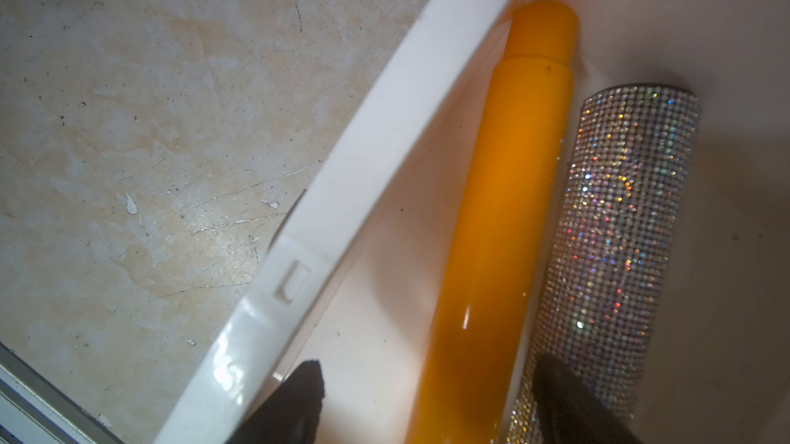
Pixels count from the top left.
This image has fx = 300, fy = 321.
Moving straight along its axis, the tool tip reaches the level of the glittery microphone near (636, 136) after 0.041 metres.
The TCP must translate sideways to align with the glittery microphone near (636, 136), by 0.072 metres to the right.
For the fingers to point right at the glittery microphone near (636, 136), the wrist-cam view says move up.
